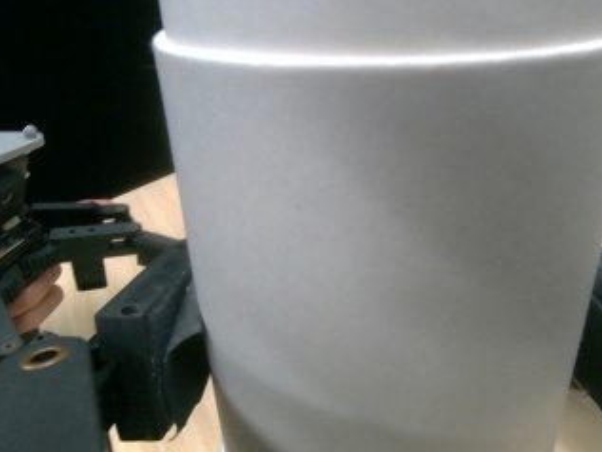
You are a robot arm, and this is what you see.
the depth at pixel (152, 209)? (in inches) No need to be exact.
=> 19 in
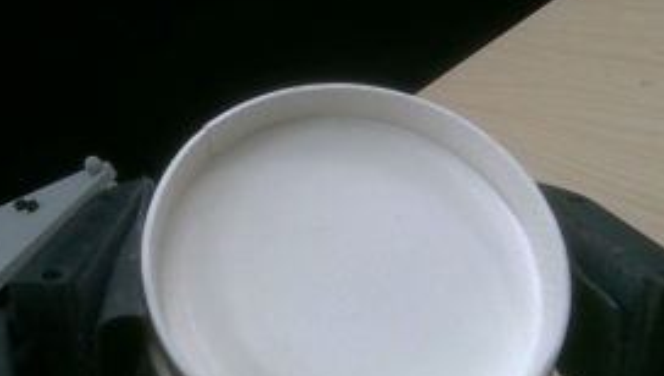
the depth at pixel (613, 238)? (in inches) No need to be exact.
=> 3 in
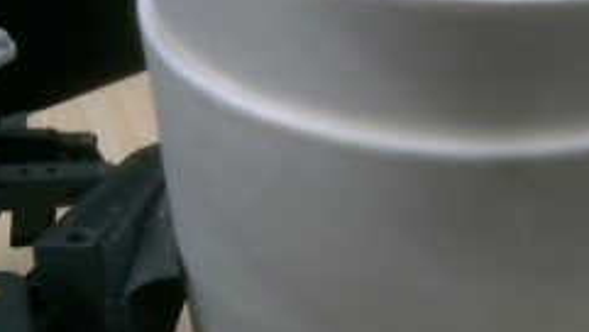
the depth at pixel (309, 142)? (in inches) No need to be exact.
=> 2 in
